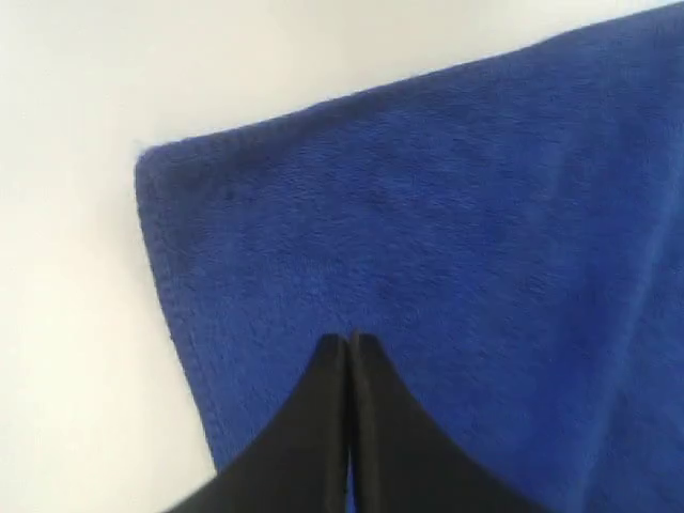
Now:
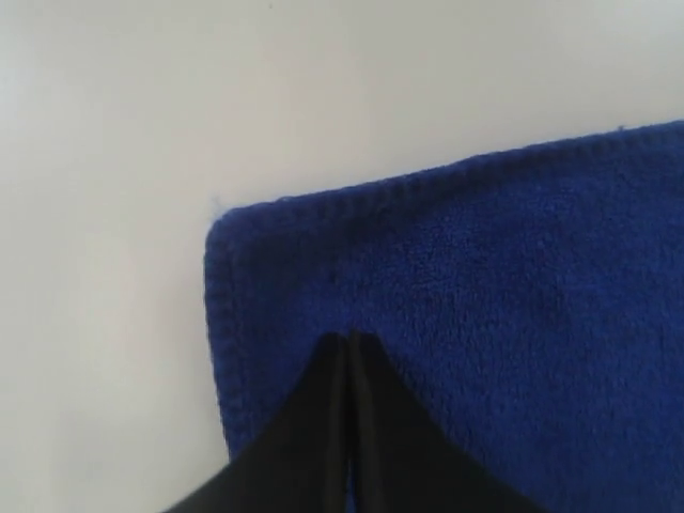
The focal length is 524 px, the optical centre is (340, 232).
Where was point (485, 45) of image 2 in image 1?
out of view
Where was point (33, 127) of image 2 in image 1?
out of view
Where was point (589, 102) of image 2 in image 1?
out of view
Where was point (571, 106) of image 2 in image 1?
out of view
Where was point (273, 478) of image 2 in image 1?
on the gripper
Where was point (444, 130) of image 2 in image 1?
out of view
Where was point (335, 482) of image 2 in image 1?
on the gripper
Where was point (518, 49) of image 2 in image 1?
out of view
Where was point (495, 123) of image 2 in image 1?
out of view
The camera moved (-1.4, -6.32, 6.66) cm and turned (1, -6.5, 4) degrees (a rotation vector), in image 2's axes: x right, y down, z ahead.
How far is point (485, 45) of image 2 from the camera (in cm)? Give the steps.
Same point in image 1: out of view, so can't triangulate
Depth: about 14.3 cm
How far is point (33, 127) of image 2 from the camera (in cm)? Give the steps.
Same point in image 1: out of view, so can't triangulate
Depth: about 13.2 cm
